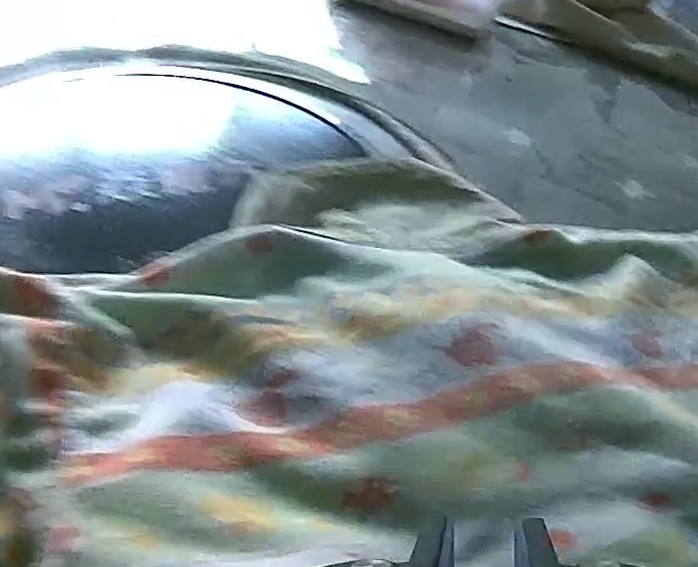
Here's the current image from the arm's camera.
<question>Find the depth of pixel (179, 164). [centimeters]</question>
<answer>32.0</answer>
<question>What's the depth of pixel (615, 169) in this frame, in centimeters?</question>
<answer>39.6</answer>
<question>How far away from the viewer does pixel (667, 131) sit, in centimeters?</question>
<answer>47.1</answer>
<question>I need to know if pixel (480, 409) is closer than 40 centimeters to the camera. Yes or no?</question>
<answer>Yes</answer>
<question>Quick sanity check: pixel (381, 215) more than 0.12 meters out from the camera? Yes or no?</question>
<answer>Yes</answer>
